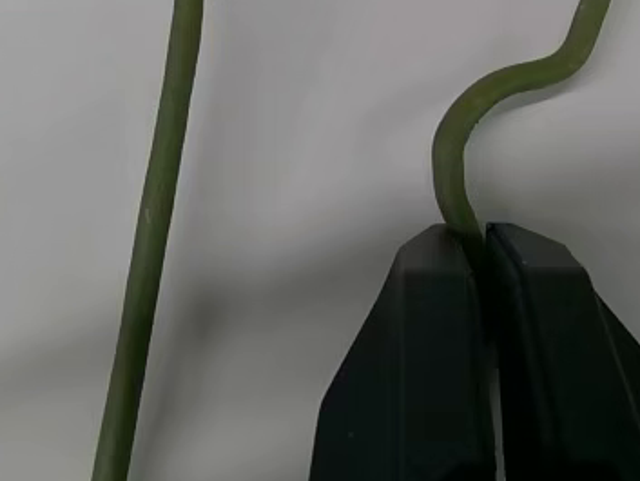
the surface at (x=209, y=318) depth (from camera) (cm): 10.1
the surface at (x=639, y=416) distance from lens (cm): 6.3
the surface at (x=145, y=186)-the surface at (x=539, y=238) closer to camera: surface at (x=539, y=238)
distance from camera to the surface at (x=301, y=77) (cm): 10.6
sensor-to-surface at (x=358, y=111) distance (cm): 10.5
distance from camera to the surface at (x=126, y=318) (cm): 10.0
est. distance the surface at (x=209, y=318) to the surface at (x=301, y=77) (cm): 3.7
